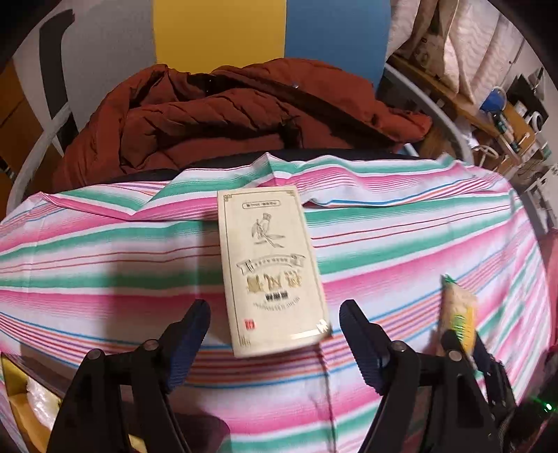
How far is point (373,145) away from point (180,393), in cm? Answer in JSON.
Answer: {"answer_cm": 35.9}
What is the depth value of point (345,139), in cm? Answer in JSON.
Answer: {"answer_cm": 27.6}
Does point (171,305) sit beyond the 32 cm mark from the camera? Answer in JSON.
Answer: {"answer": false}
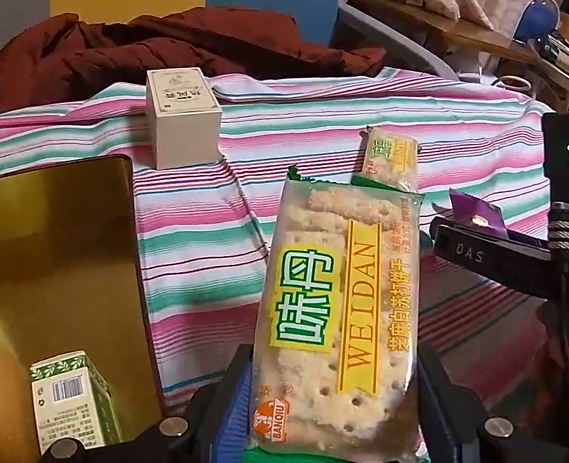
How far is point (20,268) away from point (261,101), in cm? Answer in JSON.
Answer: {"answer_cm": 29.5}
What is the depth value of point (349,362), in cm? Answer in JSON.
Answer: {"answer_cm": 10.3}
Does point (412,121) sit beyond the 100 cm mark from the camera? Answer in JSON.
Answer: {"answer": false}
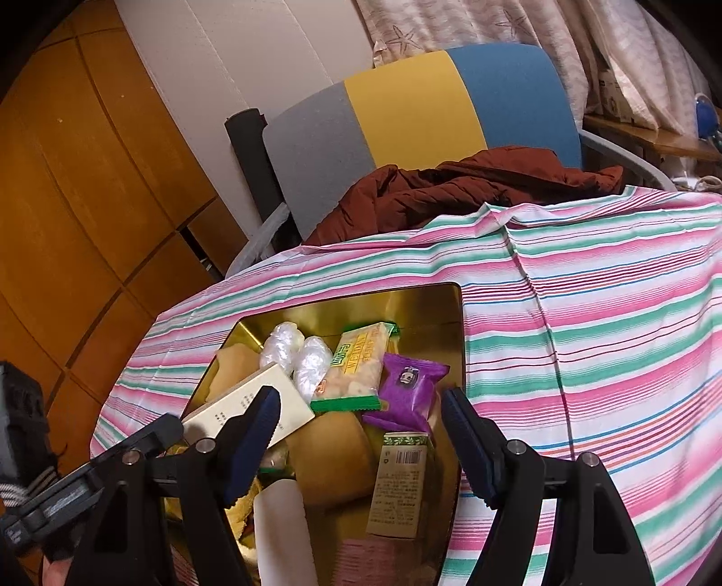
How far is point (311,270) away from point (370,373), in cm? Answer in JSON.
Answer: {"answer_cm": 29.6}
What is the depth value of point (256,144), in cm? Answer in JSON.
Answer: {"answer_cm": 93.9}
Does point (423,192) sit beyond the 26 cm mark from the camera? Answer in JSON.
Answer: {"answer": true}
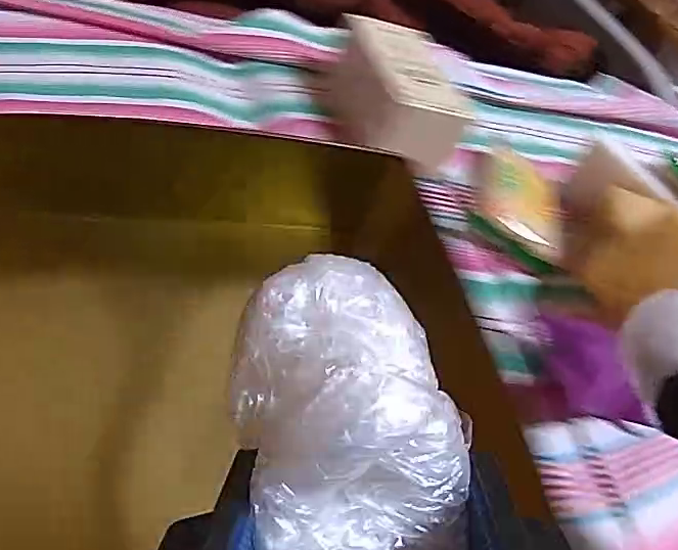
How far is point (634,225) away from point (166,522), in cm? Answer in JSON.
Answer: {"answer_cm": 28.7}
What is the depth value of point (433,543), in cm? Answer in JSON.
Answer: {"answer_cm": 9.7}
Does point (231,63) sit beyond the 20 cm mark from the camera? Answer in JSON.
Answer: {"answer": true}
